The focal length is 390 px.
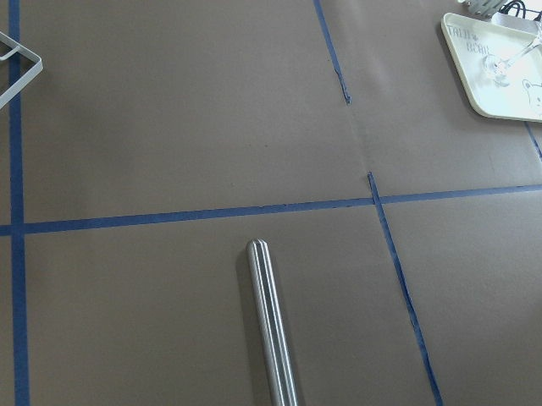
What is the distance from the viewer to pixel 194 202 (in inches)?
16.42

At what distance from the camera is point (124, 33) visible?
1.498 feet

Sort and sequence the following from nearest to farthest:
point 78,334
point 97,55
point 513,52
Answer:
point 78,334
point 97,55
point 513,52

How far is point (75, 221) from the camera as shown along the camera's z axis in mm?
366

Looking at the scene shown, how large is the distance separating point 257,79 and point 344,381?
37.3 centimetres

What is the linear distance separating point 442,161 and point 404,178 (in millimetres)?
88

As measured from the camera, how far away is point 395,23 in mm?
672

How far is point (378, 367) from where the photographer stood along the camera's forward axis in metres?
0.433

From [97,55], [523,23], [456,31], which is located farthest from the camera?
[523,23]

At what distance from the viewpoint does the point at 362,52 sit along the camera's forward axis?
24.06 inches

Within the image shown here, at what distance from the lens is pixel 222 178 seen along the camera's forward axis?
44.0 cm

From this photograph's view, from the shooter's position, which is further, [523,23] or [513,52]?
[523,23]

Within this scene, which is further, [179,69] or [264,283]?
[179,69]

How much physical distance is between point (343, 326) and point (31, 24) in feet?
1.531

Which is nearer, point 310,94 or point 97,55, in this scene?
point 97,55

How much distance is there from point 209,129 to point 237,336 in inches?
9.05

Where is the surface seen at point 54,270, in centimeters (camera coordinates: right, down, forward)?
(-19.0, 5.7, 34.5)

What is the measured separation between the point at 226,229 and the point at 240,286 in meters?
0.061

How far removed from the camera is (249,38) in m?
0.528

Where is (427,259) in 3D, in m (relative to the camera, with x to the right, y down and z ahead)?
(0.204, 0.071, 0.515)

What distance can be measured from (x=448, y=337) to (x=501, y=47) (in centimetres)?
61.5

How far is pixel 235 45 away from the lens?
0.514m

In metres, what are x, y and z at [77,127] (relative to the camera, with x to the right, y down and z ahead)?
(-0.195, -0.079, 0.397)
